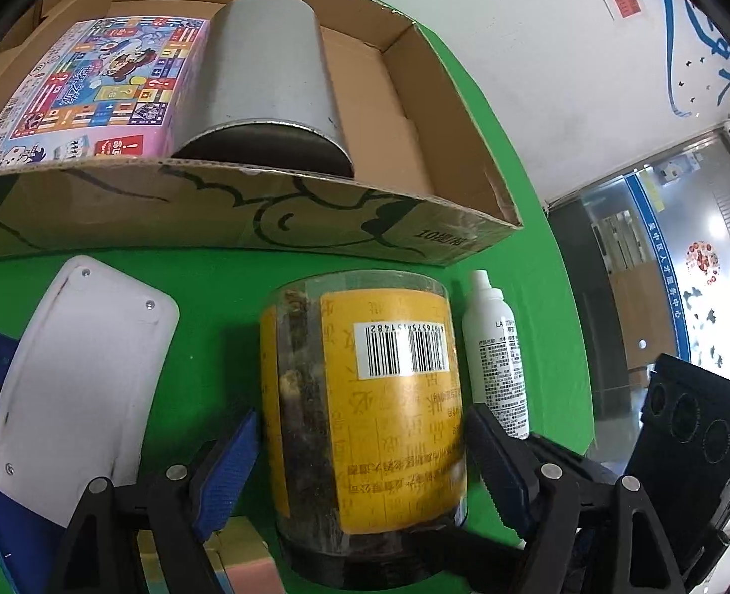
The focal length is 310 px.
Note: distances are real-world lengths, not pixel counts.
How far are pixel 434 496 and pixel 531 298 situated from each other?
1.149ft

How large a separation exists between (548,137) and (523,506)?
190.5cm

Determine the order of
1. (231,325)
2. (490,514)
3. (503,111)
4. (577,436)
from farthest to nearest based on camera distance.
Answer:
(503,111), (577,436), (490,514), (231,325)

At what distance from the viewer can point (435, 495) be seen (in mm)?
83

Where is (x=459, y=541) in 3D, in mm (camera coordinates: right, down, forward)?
(27, 67, 62)

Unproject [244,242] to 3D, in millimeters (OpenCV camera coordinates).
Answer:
(-62, -29, 149)

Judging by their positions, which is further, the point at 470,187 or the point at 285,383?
the point at 470,187

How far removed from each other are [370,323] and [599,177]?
271.1 centimetres

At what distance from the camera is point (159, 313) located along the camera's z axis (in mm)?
109

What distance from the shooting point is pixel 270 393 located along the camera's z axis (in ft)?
0.329

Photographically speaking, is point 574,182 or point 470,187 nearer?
point 470,187

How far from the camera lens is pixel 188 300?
13.1 cm

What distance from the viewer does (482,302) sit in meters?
0.219

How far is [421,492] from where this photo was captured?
3.16 inches

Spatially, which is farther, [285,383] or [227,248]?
[227,248]

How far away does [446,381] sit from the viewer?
0.323ft

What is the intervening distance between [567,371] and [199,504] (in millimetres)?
498

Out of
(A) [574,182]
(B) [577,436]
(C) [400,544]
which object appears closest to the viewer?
(C) [400,544]

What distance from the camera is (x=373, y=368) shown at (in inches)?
3.46

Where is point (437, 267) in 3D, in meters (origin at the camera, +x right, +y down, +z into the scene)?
(0.059, -0.024, 0.247)

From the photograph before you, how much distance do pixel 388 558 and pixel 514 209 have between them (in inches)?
8.56

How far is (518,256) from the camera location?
0.375m

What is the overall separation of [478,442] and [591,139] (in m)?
2.118
